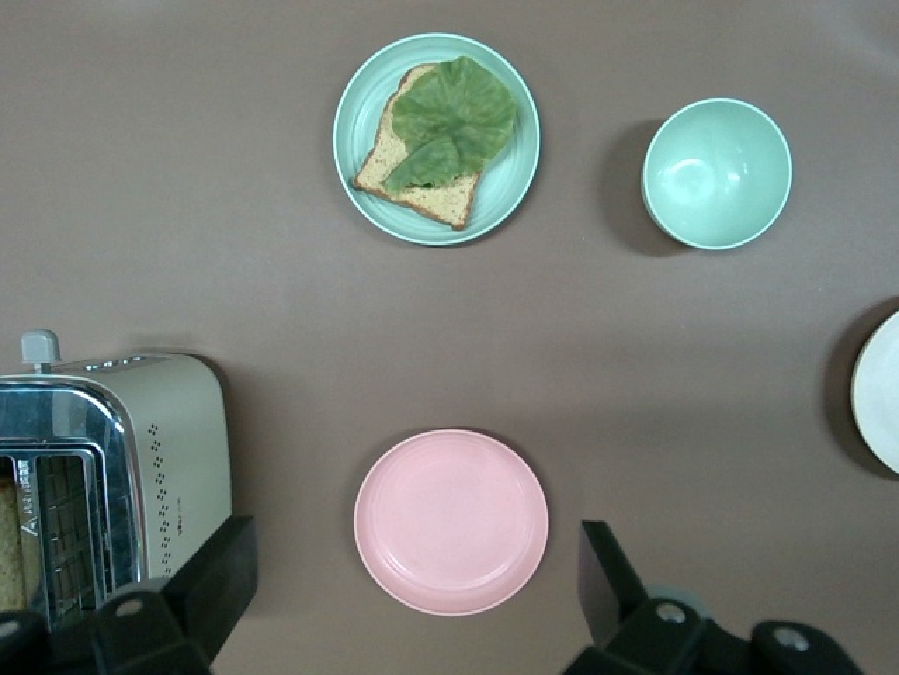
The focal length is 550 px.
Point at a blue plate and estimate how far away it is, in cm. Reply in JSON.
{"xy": [507, 179], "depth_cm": 53.3}
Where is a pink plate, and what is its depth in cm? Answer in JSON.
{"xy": [451, 505], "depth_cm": 57.1}
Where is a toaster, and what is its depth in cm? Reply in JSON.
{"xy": [114, 443], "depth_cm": 39.1}
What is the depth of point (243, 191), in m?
0.550
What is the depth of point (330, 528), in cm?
58.0
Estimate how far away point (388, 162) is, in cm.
51.9
